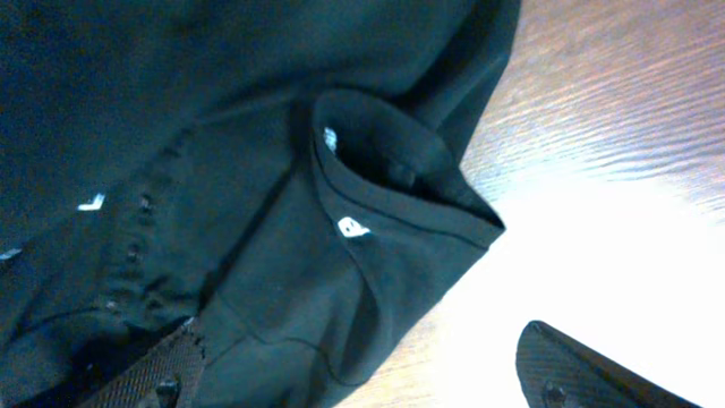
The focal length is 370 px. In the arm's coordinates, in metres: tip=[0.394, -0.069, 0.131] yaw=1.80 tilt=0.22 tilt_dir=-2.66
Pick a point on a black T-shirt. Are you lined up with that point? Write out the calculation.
Black T-shirt: at (253, 125)
Spot straight below the gripper: (372, 218)
Offset right in the picture ≈ -0.072 m
Offset up in the picture ≈ 0.053 m
Picture right, in the arm's axes = (cos(yaw), sin(yaw)) = (cos(1.80), sin(1.80)) = (-0.227, 0.974)
Picture up, in the arm's axes = (-sin(yaw), cos(yaw)) = (-0.974, -0.227)
Move = offset right × picture right + offset up × picture up = -0.072 × (-0.227, 0.974) + 0.053 × (-0.974, -0.227) = (-0.035, -0.082) m
Target = tip + move = (0.394, -0.069) + (-0.035, -0.082) = (0.359, -0.151) m
Length of the move = √((-0.035)² + (-0.082)²) = 0.089 m
Lined up (within 0.02 m)? 0.089 ≥ 0.02, so no
